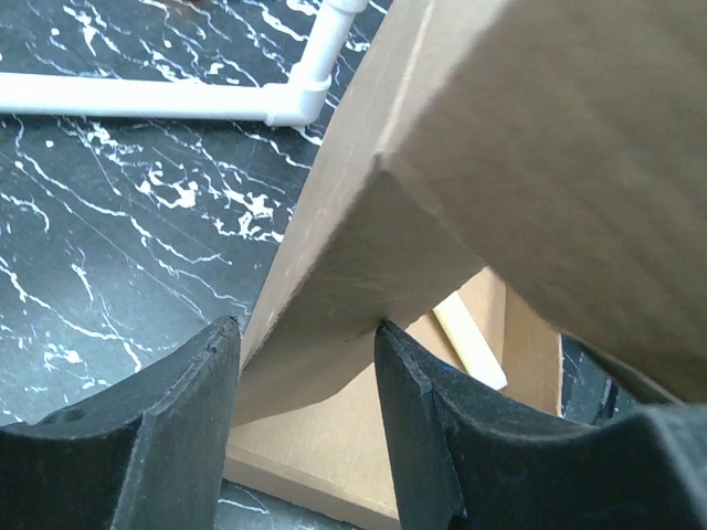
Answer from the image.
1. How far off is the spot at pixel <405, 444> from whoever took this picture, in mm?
Somewhere near 99 mm.
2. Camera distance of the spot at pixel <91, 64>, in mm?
373 mm.
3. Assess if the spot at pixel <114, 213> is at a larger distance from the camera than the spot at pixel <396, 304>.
yes
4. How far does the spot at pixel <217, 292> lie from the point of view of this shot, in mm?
The depth is 310 mm.
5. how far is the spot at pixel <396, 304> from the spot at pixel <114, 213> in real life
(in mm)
They're about 248 mm apart.
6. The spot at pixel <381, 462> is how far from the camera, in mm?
About 289 mm.
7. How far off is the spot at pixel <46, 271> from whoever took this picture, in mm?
It's 275 mm away.
